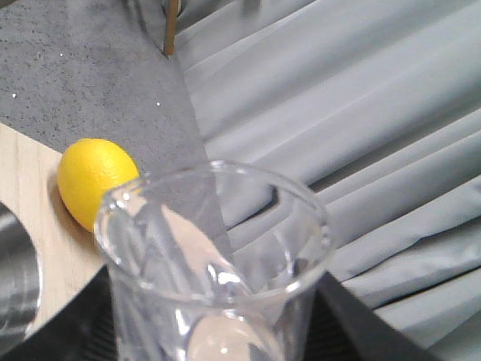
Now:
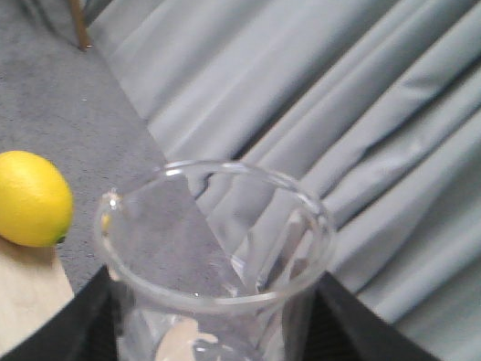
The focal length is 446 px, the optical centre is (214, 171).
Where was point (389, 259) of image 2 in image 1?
hidden
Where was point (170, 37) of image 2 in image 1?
[252, 69]
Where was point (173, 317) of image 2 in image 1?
moved
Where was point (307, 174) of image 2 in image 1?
[353, 242]
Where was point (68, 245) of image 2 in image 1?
hidden
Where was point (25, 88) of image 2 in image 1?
[112, 78]
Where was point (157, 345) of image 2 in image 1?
moved
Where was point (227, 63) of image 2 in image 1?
[299, 110]
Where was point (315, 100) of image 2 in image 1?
[380, 174]
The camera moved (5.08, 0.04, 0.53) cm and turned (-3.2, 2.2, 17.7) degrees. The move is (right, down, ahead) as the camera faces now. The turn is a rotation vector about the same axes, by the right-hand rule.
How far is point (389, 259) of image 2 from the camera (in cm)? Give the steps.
Match in image 1: hidden, so can't triangulate
Estimated depth: about 57.0 cm
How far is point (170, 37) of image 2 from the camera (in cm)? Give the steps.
Match in image 1: (252, 69)
Lens distortion: small
Corrected for the turn = (252, 69) rotated by (3.2, -2.2, -17.7) degrees = (198, 39)
Parallax in x = 198 - 170 = 28 px
Pixels from centre = 198 - 214 = -16 px
Depth = (focal length * move right - pixels from centre * move ahead) / parallax = (446 * 5.08 - (-16) * 0.53) / 28 = (2265.68 - (-8.48)) / 28 = 2274.16 / 28 = 81.2 cm
